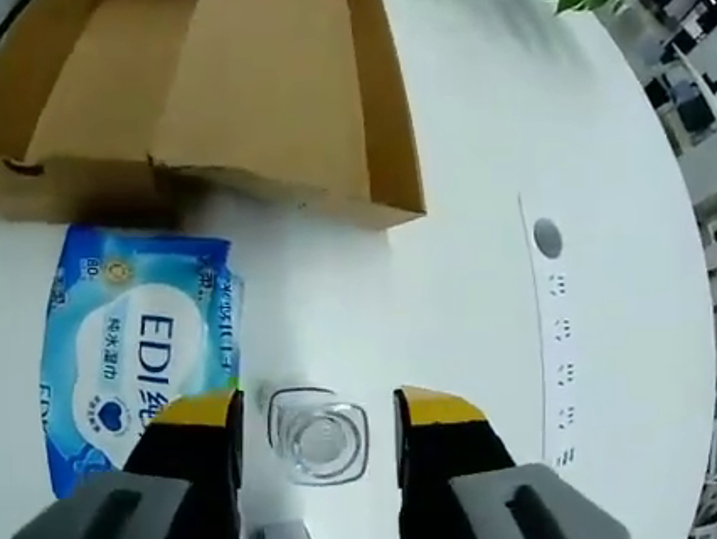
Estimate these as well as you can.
Input: which is deeper the surface at <492, 219> or the surface at <623, 251>
Reply in plain English.
Output: The surface at <623, 251> lies farther out.
Input: The surface at <428, 202> — depth (millimeters)? Reply in plain English.
Output: I'd say 276 millimetres.
Input: Not the pixel distance, the real one: how far is the surface at <123, 66> from the surface at <492, 219> (millimeters)? Reply in plain English.
Output: Close to 354 millimetres.
Input: How far apart are the surface at <428, 202> and the surface at <278, 80> in real space, point to point (millimeters)? Reply in plain English.
Output: 147 millimetres or so.
Input: Length of the straight line joining the surface at <34, 260> and the surface at <164, 305> (millimeters)? Reply in plain English.
Output: roughly 126 millimetres
Input: Does the surface at <278, 80> lie beyond 270 millimetres of the camera?
Output: No
Input: At what distance from the camera does the surface at <123, 66> appear (millimeters)? Reply in plain English.
Output: It's roughly 223 millimetres from the lens.
Input: What is the distance between the camera and the surface at <164, 305> (millimeters)? Reply in plain English.
Output: The surface at <164, 305> sits about 167 millimetres away.
